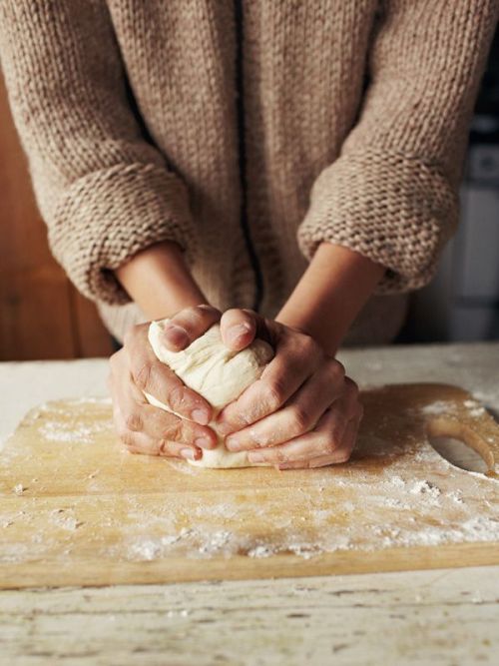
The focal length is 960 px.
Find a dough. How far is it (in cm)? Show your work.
Pixel: (213, 379)
Edge pixels: (167, 320), (240, 466)
Span in the image = √((240 - 167)² + (466 - 320)²) = 163 px
Actual span ≈ 15.0 cm
Depth = focal length × actual span / span in the image = 960 × 15.0 / 163 = 88.3 cm
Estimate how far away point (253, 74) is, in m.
1.09
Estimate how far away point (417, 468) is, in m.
0.87
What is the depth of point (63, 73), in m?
1.01
